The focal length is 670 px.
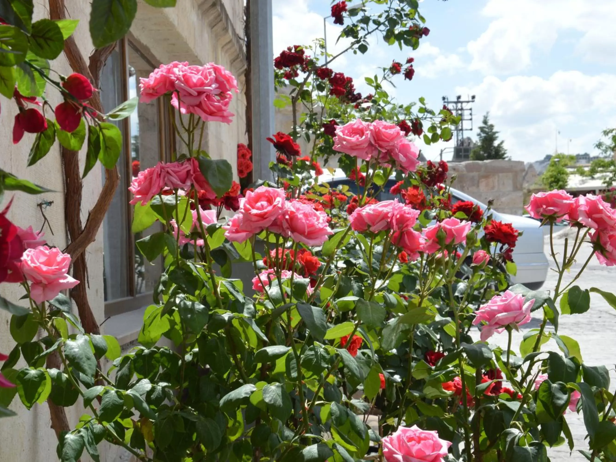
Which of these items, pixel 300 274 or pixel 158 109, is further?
pixel 158 109

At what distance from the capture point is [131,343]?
2879mm

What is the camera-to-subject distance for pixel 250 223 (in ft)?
4.84

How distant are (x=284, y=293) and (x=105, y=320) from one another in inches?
36.6

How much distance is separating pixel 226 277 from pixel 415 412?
0.70 m

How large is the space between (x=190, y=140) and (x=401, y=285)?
125 centimetres

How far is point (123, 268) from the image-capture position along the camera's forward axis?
355 cm

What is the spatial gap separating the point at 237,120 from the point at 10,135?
4.81 metres

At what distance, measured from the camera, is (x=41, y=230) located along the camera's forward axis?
1.73m

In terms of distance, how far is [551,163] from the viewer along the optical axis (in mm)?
61771

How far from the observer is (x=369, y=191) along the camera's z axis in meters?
5.77

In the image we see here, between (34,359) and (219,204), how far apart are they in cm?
75

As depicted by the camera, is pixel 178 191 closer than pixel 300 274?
Yes

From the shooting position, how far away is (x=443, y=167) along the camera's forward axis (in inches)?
161

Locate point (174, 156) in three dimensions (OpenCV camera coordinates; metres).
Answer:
(-0.33, -0.18, 1.65)

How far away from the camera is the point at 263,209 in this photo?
146 centimetres

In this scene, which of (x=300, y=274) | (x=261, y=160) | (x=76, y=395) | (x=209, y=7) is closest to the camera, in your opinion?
(x=76, y=395)

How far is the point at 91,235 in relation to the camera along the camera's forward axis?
2.11 metres

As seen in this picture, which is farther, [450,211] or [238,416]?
[450,211]

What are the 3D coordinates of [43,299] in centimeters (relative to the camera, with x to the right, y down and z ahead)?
(-55, 14, 140)

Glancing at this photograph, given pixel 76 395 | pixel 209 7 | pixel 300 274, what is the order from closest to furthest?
1. pixel 76 395
2. pixel 300 274
3. pixel 209 7

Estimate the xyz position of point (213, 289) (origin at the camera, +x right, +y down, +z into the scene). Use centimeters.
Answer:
(-24, 15, 166)

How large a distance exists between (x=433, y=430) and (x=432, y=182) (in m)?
2.43
